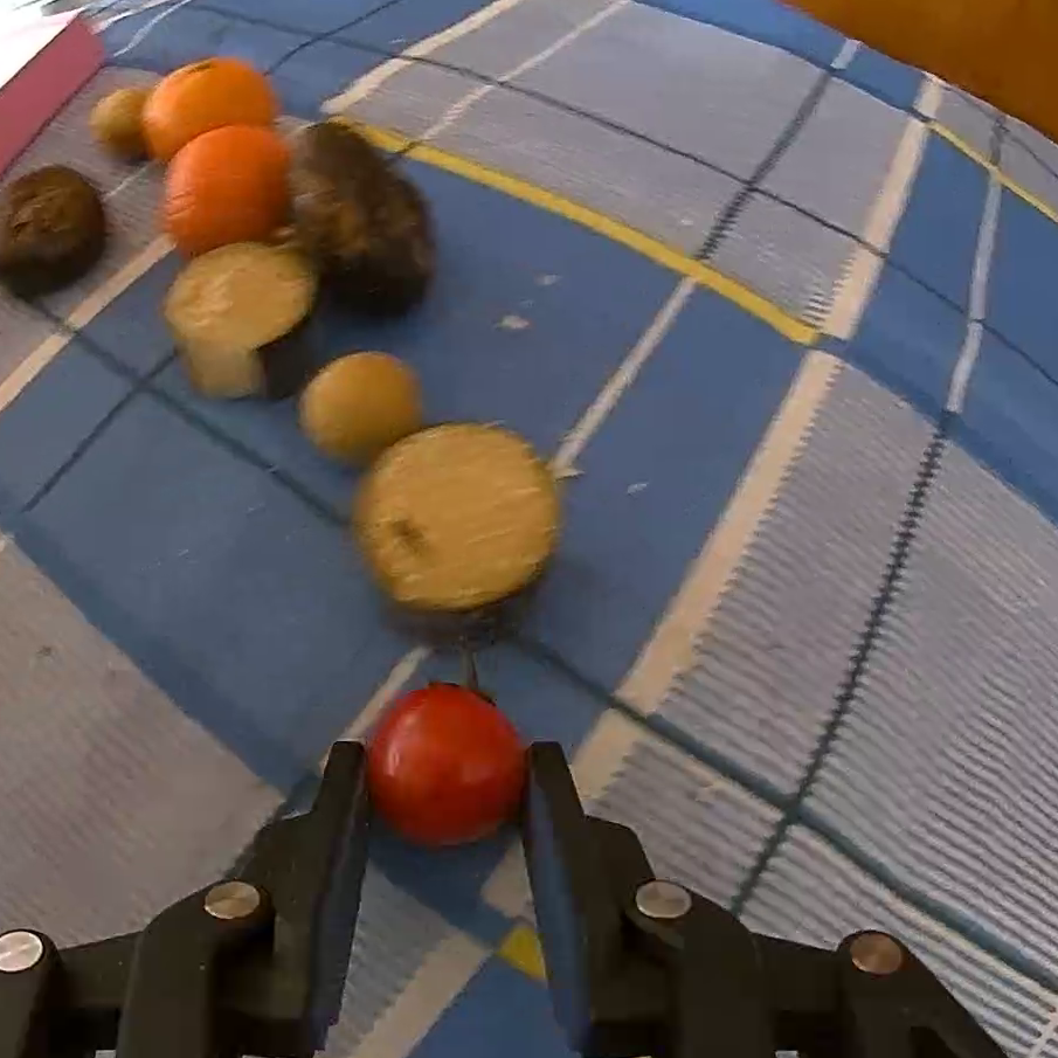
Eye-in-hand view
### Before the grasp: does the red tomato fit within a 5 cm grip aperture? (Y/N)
Y

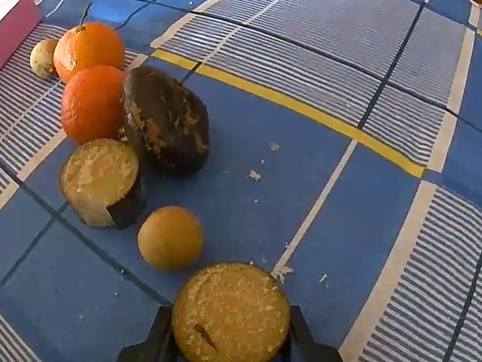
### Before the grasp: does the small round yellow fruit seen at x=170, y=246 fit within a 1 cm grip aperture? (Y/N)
N

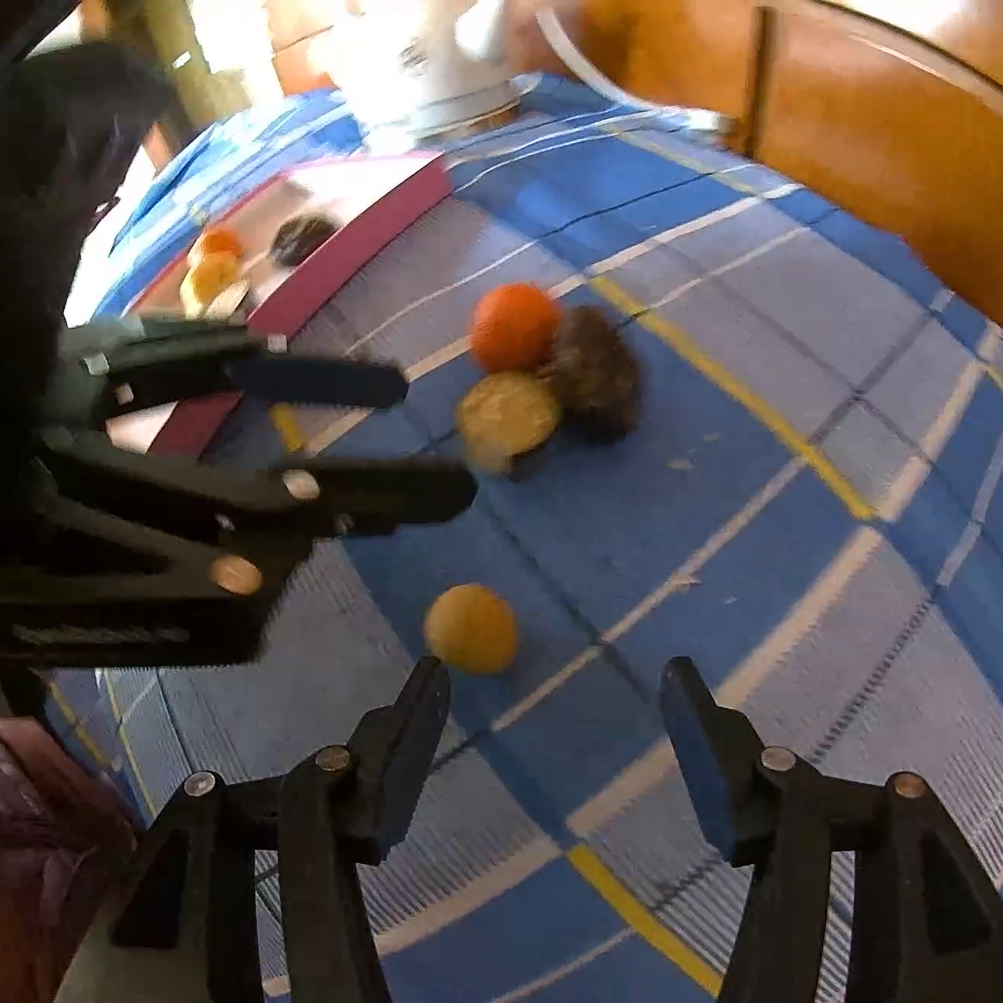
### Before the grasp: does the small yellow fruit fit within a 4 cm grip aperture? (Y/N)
Y

